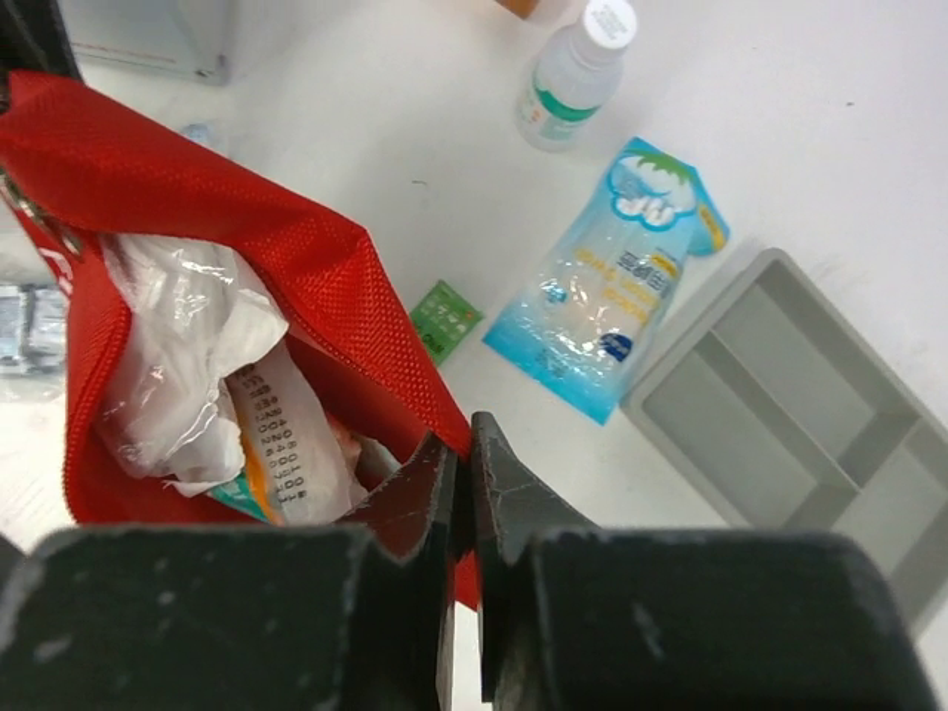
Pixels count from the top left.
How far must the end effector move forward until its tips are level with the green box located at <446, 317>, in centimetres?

I'd say 14.9 centimetres.

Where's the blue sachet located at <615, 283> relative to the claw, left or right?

I'm going with right.

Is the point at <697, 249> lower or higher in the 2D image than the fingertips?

In the 2D image, the point at <697, 249> appears higher than the fingertips.

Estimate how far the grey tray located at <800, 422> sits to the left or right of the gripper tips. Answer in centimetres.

Approximately 22.2 centimetres to the right.

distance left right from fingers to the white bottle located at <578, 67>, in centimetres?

From here, 5.7 centimetres to the right.

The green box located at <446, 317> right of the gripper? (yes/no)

no

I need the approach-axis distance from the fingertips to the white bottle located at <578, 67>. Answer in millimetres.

223 millimetres forward.

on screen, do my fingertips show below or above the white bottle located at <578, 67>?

The fingertips appear below the white bottle located at <578, 67> in the image.

